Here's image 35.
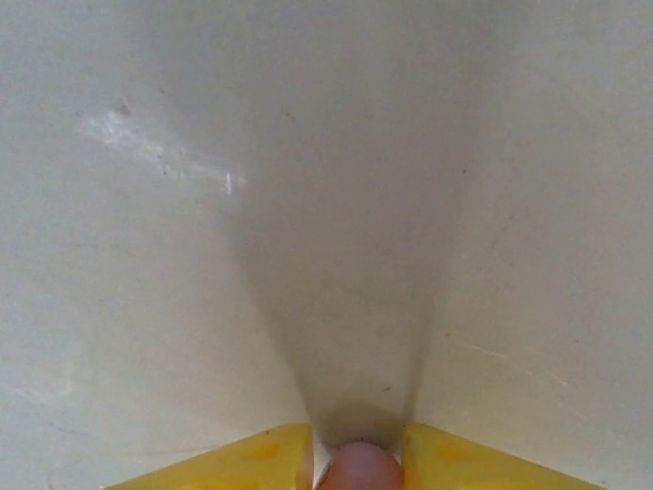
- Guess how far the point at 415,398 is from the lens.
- 86 mm
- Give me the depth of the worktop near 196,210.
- 73 mm
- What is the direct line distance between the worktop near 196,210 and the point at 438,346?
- 42 mm
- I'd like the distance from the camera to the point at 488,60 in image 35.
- 58 mm
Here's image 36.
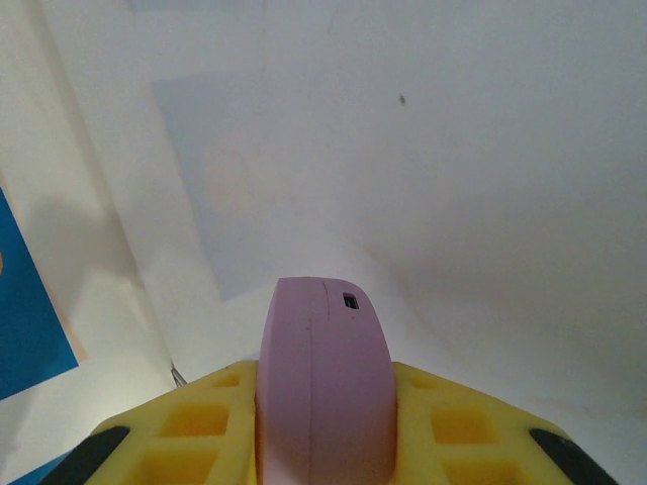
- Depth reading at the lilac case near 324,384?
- 71 mm
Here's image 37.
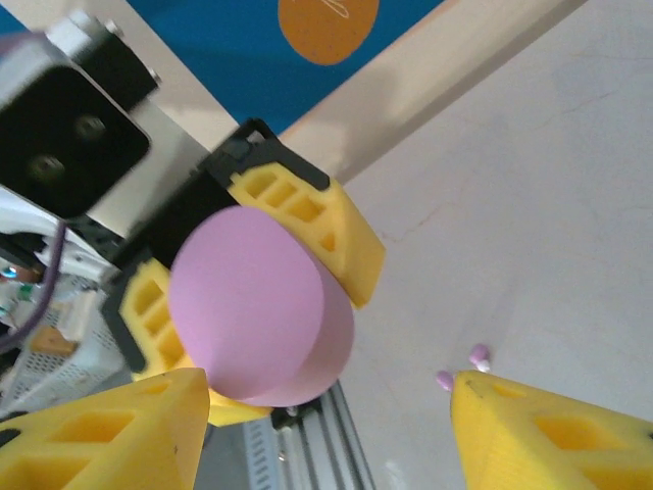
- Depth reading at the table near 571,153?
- 484 mm
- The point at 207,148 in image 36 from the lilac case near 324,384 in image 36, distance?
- 176 mm
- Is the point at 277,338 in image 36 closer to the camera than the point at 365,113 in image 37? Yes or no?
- yes
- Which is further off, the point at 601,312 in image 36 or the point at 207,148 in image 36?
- the point at 207,148 in image 36
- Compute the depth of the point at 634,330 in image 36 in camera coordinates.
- 75 mm
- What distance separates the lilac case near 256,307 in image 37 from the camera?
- 97 mm
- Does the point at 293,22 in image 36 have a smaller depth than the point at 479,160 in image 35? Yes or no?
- no
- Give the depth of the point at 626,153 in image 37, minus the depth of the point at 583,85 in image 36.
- 374 mm
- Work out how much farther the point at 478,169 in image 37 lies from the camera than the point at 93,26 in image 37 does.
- 425 mm
